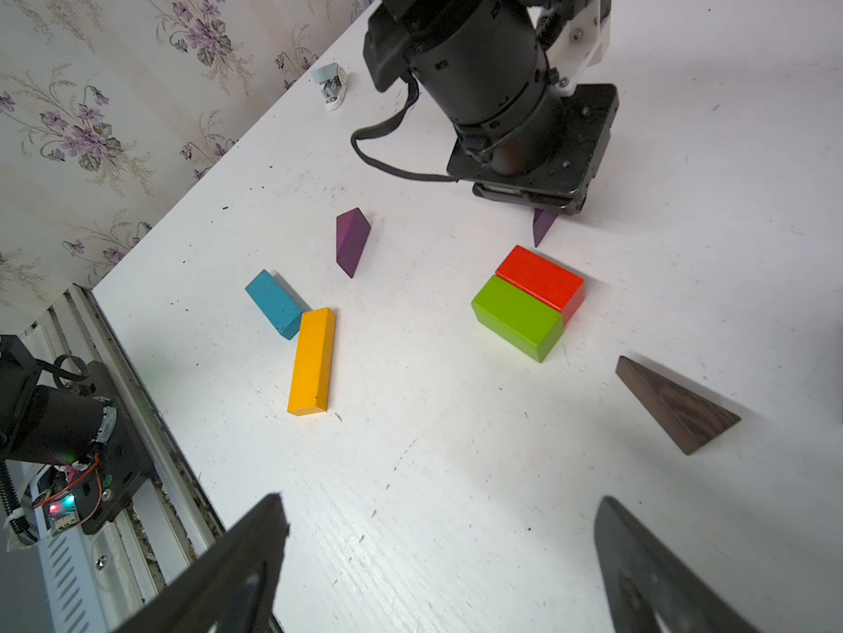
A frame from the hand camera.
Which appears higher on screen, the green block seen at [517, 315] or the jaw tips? The green block seen at [517, 315]
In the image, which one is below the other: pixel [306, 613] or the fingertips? Pixel [306, 613]
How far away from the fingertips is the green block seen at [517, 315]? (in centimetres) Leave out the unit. 18.0
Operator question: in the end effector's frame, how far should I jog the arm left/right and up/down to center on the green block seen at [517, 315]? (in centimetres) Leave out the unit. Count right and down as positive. 6.1, 2.7
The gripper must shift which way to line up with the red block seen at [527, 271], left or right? right
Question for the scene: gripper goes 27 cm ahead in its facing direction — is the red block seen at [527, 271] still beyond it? No
